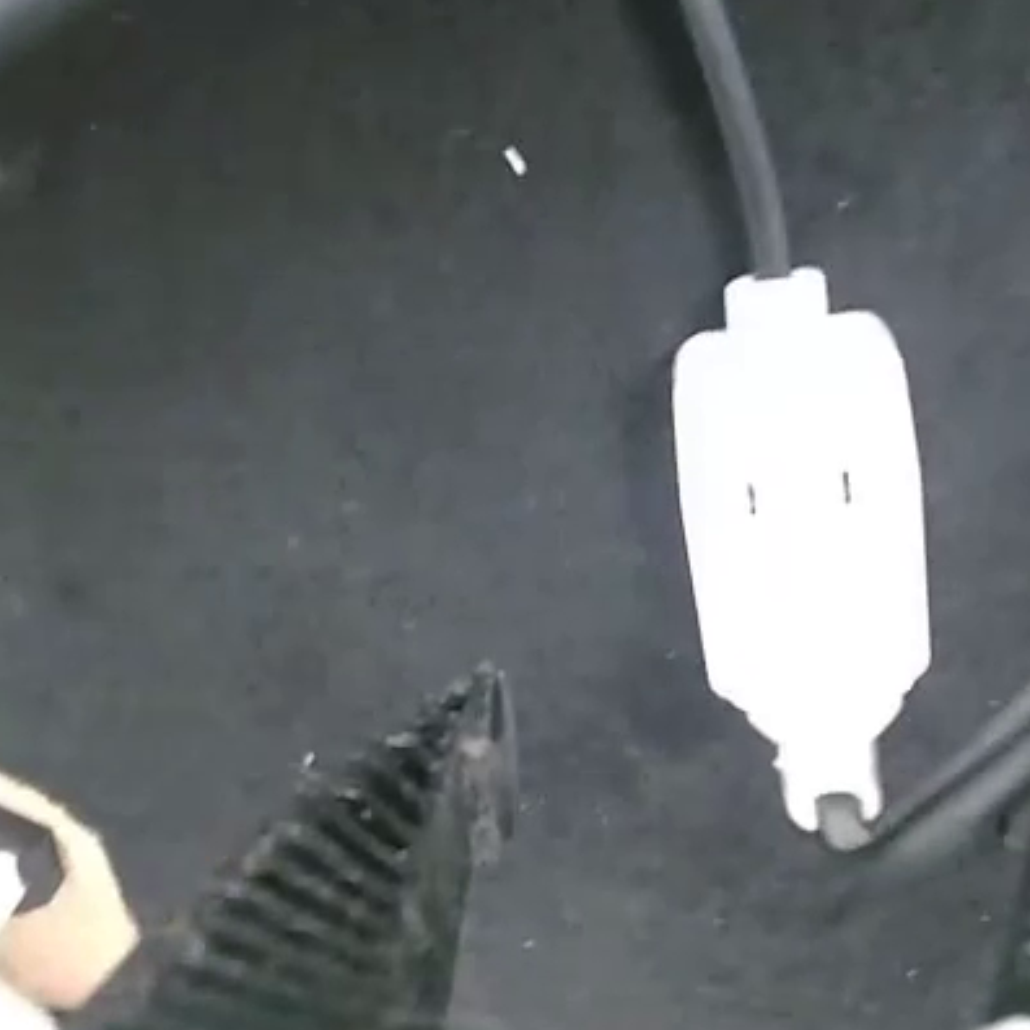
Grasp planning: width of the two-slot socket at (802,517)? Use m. 0.031m
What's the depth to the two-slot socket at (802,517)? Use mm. 150mm
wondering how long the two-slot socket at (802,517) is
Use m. 0.068m
